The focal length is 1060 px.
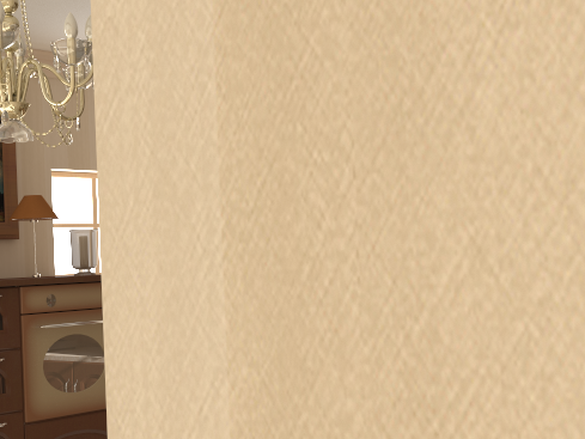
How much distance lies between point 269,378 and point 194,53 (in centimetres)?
10

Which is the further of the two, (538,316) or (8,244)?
(8,244)

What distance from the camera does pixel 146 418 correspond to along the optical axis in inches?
12.5

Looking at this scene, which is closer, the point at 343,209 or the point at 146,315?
the point at 343,209

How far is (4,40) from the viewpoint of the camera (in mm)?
2392

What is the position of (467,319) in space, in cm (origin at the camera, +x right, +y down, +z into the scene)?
(4, 2, 25)

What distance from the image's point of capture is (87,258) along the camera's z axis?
5.00 m

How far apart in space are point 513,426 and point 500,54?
0.08 meters

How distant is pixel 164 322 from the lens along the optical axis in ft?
1.02

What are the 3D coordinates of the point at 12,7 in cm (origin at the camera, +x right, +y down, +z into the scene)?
(-70, -53, 261)

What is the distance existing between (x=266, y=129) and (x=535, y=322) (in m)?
0.09

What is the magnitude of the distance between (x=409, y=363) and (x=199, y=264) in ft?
0.24

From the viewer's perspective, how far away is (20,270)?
521 centimetres

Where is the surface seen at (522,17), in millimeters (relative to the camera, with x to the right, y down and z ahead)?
(51, -45, 244)

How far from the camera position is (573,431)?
24cm

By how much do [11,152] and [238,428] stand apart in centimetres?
507

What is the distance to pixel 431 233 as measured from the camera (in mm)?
257

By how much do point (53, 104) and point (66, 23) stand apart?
19 cm

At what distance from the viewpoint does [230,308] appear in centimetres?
30

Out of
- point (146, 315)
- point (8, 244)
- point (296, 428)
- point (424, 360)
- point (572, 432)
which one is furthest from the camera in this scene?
point (8, 244)

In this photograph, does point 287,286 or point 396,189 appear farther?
point 287,286

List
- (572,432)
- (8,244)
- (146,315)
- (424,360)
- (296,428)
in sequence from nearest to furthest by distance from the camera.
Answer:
(572,432) → (424,360) → (296,428) → (146,315) → (8,244)

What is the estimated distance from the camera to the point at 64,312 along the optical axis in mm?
4795
